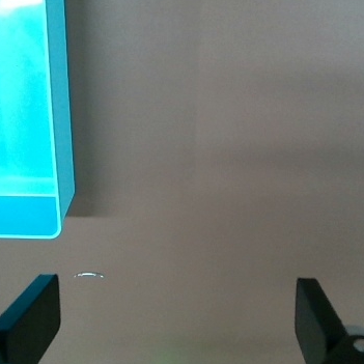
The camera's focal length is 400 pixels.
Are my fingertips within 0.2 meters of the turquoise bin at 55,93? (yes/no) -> no
